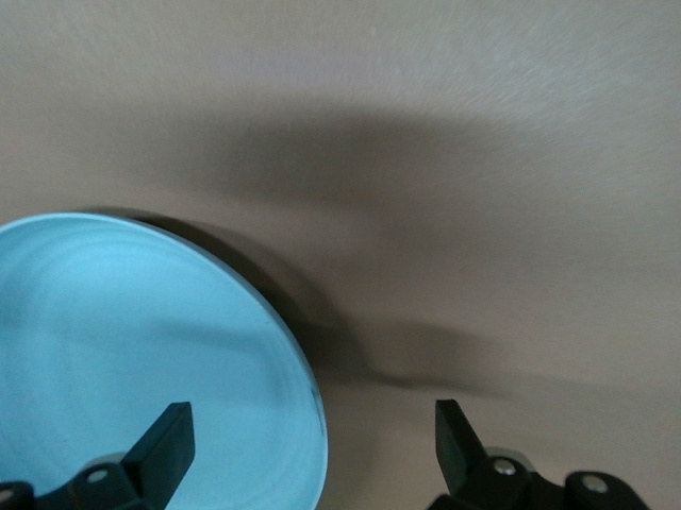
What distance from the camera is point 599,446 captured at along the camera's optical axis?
17.9 centimetres

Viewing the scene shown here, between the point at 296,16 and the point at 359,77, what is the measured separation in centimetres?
3.1

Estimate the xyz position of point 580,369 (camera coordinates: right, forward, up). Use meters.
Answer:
(0.099, 0.170, -0.047)

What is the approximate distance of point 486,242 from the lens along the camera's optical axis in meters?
0.161

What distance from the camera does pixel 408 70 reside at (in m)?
0.148

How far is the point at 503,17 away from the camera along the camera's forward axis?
13.8cm

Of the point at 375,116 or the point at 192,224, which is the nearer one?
the point at 375,116

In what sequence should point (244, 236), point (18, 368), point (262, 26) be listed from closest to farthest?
point (262, 26)
point (244, 236)
point (18, 368)

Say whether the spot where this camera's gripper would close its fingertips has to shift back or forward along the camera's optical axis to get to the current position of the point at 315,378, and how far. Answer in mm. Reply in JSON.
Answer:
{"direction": "forward", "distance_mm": 32}

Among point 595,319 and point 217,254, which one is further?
point 217,254

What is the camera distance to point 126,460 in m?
0.113

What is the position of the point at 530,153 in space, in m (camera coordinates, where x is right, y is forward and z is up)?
(0.068, 0.149, 0.038)

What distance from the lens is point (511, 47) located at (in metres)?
0.140

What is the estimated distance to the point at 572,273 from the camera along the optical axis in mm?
159

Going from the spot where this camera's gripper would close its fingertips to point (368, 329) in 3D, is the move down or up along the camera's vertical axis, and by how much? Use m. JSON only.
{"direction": "up", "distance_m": 0.027}

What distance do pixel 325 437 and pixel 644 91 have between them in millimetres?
184

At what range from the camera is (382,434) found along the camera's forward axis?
0.647 ft

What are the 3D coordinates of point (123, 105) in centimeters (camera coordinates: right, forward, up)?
(-9.2, 17.1, 6.3)

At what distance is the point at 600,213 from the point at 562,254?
2.0cm

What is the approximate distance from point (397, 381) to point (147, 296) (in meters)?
0.124

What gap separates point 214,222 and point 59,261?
84 millimetres

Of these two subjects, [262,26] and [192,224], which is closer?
[262,26]

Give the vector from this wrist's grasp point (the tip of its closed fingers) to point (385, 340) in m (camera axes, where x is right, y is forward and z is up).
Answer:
(0.030, 0.019, 0.023)

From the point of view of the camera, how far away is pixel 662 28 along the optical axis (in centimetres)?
13.1

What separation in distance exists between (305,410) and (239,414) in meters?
0.035

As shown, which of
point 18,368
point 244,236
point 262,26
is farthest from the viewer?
point 18,368

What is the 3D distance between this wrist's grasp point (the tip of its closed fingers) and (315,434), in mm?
43
